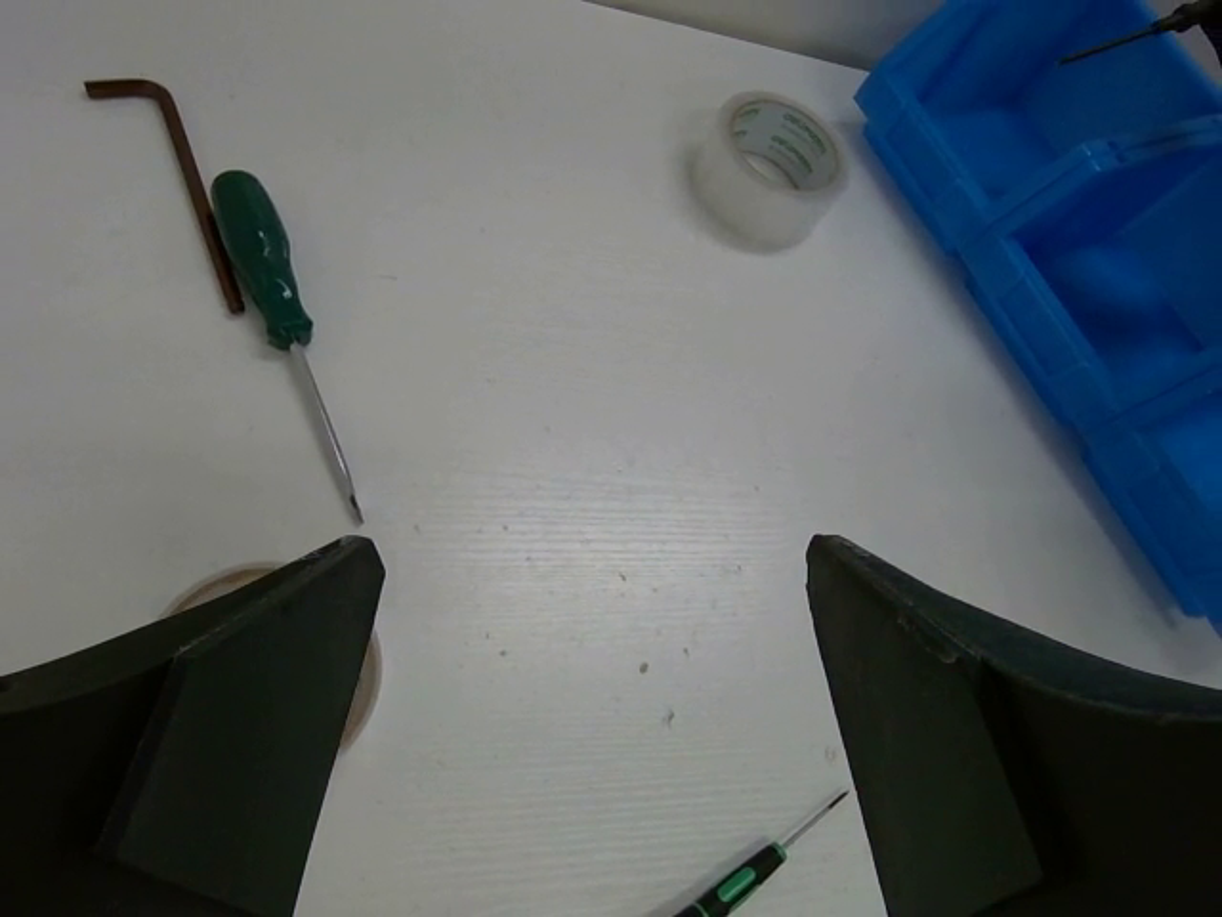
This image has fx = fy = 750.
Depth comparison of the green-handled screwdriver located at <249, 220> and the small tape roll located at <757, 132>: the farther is the small tape roll.
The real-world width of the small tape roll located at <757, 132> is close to 8.8 cm.
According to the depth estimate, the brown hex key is 40.7 cm from the camera.
